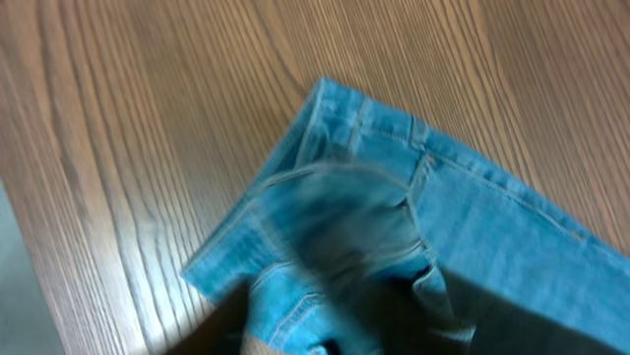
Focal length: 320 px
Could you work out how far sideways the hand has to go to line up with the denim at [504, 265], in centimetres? The side-to-side move that centers the gripper on the denim at [504, 265] is 16.2 cm to the right.
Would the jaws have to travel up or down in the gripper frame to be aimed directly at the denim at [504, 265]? In gripper coordinates, pointing straight at the denim at [504, 265] requires the gripper to move down.
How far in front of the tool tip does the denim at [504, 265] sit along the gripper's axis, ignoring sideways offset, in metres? The approach-axis offset between the TCP and the denim at [504, 265] is 0.141 m.
